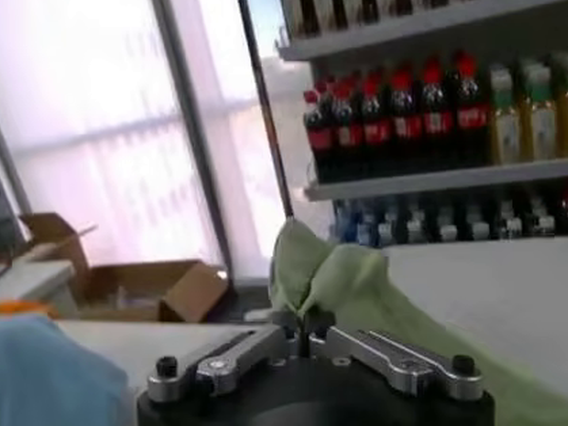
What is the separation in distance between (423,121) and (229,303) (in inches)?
55.14

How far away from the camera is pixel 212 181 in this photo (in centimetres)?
202.5

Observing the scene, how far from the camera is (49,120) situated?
86.36 inches

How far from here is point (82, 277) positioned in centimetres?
227.3

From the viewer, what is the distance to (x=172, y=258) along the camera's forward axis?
2.26 m

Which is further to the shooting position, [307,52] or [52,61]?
[52,61]

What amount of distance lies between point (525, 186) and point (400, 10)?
56.5 centimetres

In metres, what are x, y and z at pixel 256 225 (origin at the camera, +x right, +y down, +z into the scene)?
(-0.126, 0.059, 2.063)

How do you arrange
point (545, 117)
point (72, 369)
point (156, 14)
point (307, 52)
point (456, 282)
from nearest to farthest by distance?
1. point (72, 369)
2. point (456, 282)
3. point (545, 117)
4. point (307, 52)
5. point (156, 14)

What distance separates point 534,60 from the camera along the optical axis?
3.490 ft

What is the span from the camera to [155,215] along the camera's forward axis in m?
2.20

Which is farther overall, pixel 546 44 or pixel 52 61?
pixel 52 61

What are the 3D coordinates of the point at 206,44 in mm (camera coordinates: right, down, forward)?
(-317, -689, 1813)

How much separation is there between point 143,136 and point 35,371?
5.961 feet

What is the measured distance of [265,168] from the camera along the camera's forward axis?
6.323ft

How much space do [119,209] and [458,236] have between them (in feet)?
5.52

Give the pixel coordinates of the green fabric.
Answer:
(340,285)

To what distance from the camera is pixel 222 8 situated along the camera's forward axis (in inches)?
68.55
